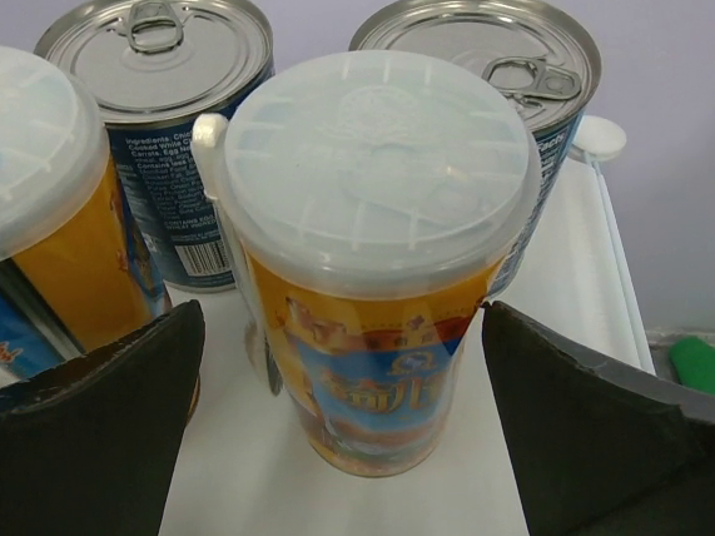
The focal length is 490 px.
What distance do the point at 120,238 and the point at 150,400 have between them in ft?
0.138

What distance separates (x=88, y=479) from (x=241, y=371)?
0.131 meters

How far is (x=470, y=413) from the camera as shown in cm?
20.4

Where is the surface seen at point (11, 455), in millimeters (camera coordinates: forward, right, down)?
(66, -48, 26)

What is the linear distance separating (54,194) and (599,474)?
112 millimetres

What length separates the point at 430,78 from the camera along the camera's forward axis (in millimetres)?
110

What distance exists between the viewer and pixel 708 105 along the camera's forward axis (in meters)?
0.340

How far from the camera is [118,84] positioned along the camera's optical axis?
171 millimetres

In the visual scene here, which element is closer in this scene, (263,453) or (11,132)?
(11,132)

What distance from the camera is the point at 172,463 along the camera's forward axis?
12.4 centimetres

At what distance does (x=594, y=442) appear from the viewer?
0.266 feet

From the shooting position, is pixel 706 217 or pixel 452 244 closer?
pixel 452 244

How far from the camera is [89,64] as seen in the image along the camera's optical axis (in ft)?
0.578

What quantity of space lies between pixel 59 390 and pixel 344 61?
0.091 metres

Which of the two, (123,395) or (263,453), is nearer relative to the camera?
(123,395)

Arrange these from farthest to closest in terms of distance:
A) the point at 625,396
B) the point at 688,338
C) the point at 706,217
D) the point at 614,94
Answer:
the point at 688,338
the point at 706,217
the point at 614,94
the point at 625,396

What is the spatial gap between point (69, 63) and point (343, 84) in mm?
127

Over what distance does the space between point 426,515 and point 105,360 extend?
0.134m

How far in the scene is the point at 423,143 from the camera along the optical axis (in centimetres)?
9.7

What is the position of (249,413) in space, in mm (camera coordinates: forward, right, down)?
(204, -45, 61)

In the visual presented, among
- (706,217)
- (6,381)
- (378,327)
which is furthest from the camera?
(706,217)

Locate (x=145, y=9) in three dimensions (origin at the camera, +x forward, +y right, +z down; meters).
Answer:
(0.194, -0.086, -0.106)

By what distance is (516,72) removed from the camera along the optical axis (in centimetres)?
17.3
